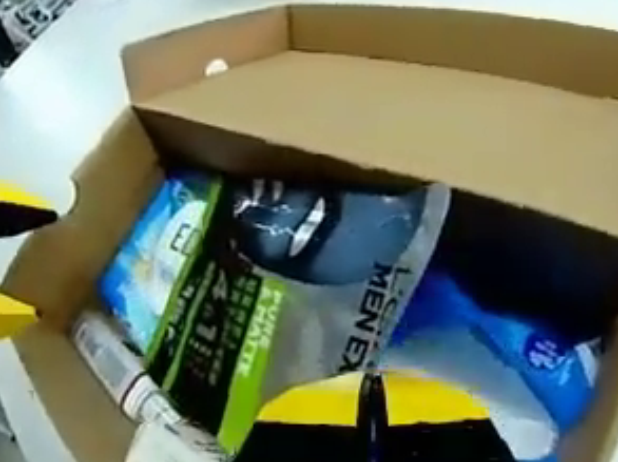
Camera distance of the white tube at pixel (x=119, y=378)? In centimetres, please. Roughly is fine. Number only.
23
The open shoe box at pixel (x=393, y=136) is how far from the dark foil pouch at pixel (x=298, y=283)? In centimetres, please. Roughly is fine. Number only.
7
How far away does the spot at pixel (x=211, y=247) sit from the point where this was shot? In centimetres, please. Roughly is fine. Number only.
20
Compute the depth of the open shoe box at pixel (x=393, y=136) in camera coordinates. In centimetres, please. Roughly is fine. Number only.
17
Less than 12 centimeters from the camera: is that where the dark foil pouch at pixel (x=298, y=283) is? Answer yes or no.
no
